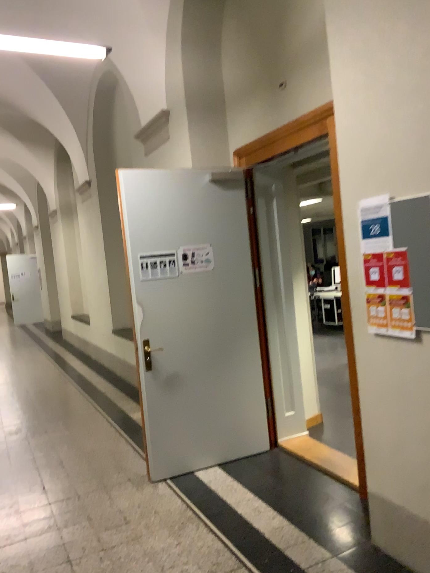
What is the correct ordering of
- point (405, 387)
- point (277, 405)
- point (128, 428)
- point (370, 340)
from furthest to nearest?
point (128, 428) > point (277, 405) > point (370, 340) > point (405, 387)

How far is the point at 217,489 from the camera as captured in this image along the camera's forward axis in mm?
3416

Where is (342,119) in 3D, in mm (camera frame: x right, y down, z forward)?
(659, -861, 2534)

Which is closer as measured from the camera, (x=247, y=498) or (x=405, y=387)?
(x=405, y=387)

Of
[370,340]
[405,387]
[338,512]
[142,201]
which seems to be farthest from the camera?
[142,201]

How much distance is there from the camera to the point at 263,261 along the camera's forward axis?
4.08 m

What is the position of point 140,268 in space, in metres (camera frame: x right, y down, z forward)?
(-0.55, -0.13, 3.62)

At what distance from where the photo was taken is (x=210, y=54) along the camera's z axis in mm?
4258

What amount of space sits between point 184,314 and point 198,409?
2.48ft

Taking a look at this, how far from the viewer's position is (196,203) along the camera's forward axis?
382 cm

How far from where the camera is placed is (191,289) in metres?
3.83

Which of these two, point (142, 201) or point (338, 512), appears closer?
point (338, 512)

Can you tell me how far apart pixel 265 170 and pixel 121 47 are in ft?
6.10

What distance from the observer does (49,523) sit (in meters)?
3.19

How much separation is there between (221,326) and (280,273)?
710 mm

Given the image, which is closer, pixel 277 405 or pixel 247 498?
pixel 247 498

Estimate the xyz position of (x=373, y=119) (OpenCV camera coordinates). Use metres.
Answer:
(0.76, -0.80, 2.36)

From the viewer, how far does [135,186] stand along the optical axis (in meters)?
3.62

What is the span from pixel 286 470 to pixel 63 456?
194 centimetres

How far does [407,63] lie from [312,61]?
4.05 feet

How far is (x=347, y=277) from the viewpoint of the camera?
2.64 metres

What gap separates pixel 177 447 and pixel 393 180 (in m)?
2.55

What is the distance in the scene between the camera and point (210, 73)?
429cm
